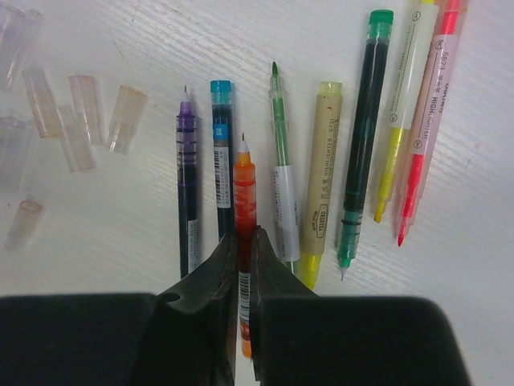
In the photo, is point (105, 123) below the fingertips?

No.

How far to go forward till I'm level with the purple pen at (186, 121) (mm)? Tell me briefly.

The purple pen at (186, 121) is 40 millimetres ahead.

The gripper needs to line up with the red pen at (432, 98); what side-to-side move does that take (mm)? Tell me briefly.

About 78 millimetres right.

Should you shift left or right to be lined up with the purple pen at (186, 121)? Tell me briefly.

Left, that's it.

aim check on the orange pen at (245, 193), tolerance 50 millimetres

yes

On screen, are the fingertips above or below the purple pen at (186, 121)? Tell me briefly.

The fingertips appear below the purple pen at (186, 121) in the frame.

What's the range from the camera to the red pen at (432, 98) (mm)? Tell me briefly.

131 millimetres from the camera.

